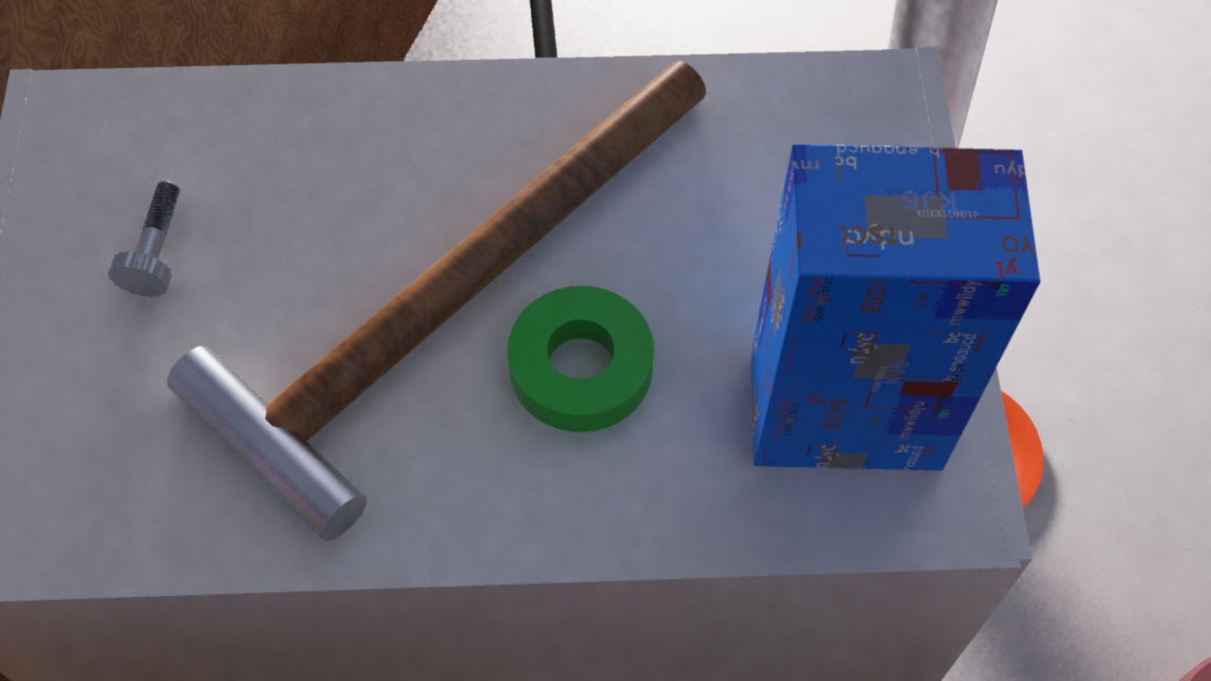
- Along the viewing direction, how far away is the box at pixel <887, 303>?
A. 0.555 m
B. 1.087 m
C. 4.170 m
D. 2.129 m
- A
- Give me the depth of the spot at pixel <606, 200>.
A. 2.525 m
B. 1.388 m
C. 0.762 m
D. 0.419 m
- C
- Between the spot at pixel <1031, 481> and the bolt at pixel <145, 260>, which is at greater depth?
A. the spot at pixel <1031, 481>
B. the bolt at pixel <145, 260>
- A
